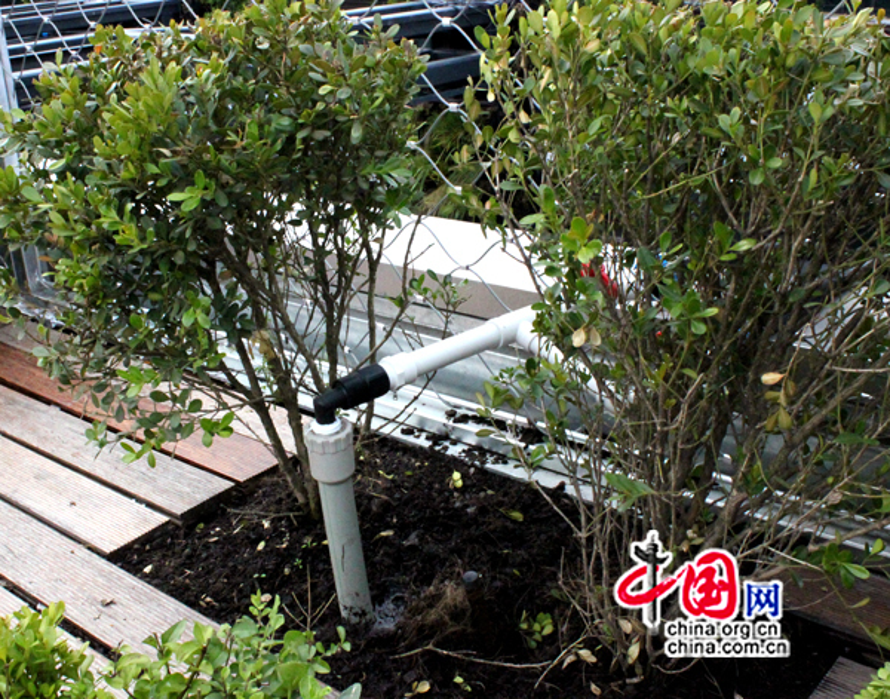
Not the pixel distance, the real one: how far is point (x=494, y=459) from the horizontal white pipe at (x=456, y=348)? Use a full sentence.
Answer: Measured in 3D, the distance from point (x=494, y=459) to the horizontal white pipe at (x=456, y=348) is 0.54 m.
Less than 4 m from the camera: is that where the vertical white pipe at (x=340, y=515) is?
Answer: yes
Give me the direct distance from the vertical white pipe at (x=340, y=515) to the black pipe fitting at (x=350, y=392). Use a full sentence.
Answer: The Euclidean distance from the vertical white pipe at (x=340, y=515) to the black pipe fitting at (x=350, y=392) measures 0.20 m.
